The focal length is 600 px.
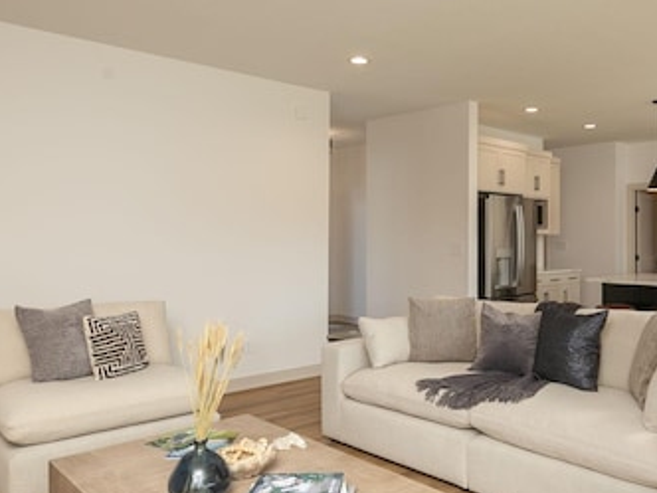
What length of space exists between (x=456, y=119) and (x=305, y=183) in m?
1.61

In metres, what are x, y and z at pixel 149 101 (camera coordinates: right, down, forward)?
(-1.30, -1.08, 4.92)

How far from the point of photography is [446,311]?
372 cm

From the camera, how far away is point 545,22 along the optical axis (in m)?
3.67

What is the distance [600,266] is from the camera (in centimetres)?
791

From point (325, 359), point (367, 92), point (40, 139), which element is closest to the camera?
point (325, 359)

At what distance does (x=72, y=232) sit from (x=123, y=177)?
1.76 feet

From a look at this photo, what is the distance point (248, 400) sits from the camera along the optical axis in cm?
480

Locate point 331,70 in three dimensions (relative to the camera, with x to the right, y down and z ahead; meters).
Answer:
(0.06, -1.42, 5.01)

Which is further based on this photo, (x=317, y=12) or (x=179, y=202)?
(x=179, y=202)

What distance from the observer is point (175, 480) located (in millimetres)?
2141

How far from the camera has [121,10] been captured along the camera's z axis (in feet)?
13.1

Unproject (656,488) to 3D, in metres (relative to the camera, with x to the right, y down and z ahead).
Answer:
(1.27, 0.94, 2.13)

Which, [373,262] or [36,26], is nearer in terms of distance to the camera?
[36,26]

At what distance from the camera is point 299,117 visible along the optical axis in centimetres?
566

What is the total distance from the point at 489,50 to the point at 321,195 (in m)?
2.18

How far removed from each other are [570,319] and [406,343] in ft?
3.65

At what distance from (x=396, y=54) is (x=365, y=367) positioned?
2301 millimetres

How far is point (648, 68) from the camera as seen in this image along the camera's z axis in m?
4.46

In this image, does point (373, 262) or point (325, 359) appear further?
point (373, 262)

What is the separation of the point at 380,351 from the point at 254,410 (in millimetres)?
1284

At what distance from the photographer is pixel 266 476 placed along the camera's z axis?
225 centimetres

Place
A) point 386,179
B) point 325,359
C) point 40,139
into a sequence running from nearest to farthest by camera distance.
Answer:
point 325,359, point 40,139, point 386,179
